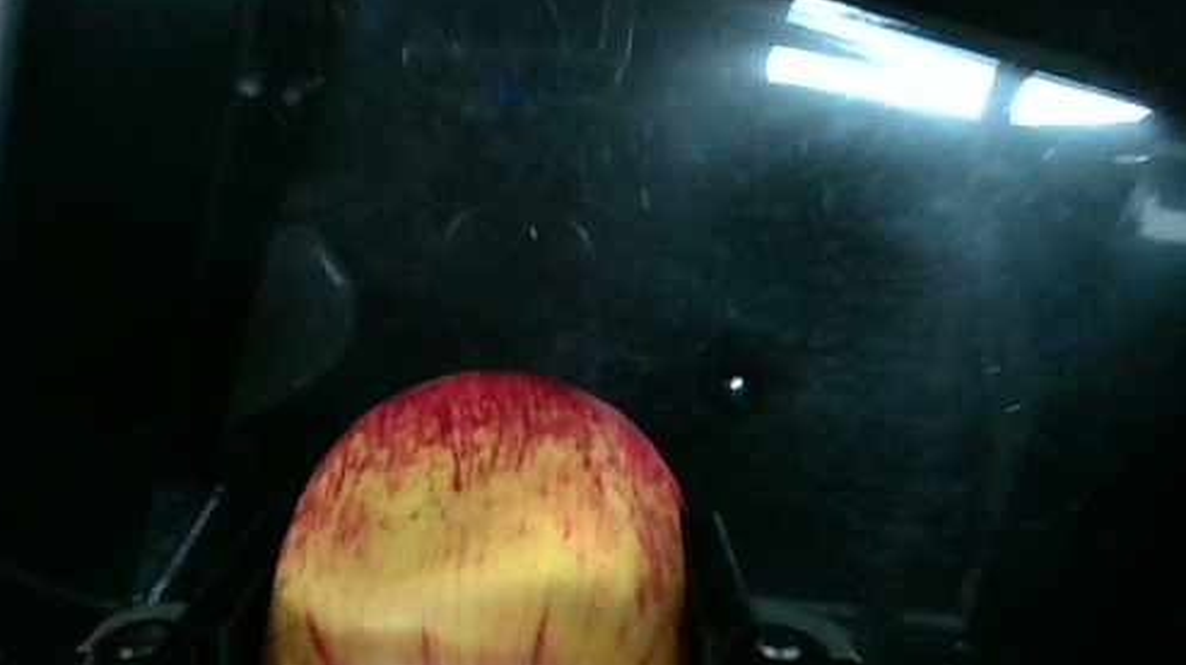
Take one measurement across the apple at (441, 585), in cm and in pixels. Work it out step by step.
Actual span: about 5.6 cm
Edges: (276, 585), (683, 585)
Apparent span = 683 - 276 = 407 px
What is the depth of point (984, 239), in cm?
25.2
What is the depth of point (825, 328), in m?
0.256
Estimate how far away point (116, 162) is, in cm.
19.0
